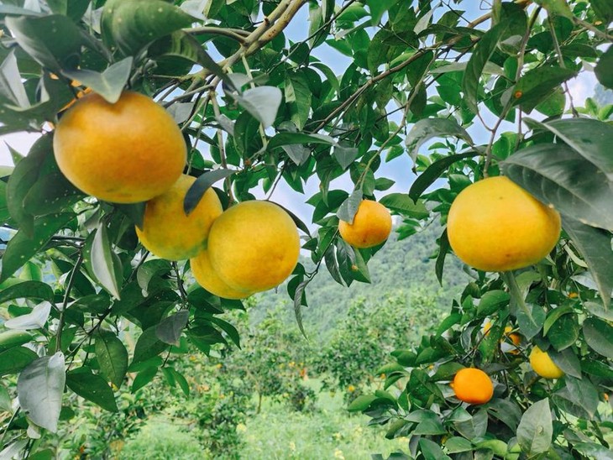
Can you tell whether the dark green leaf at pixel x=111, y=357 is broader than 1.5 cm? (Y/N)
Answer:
Y
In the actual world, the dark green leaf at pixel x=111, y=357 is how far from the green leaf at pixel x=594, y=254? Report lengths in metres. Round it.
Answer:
0.51 m
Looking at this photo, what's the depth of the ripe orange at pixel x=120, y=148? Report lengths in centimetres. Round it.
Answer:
42 cm
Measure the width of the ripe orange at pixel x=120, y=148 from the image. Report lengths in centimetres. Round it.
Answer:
9 cm
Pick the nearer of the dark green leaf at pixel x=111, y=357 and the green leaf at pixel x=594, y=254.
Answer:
The green leaf
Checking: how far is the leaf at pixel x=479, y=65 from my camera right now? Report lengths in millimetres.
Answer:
518 mm
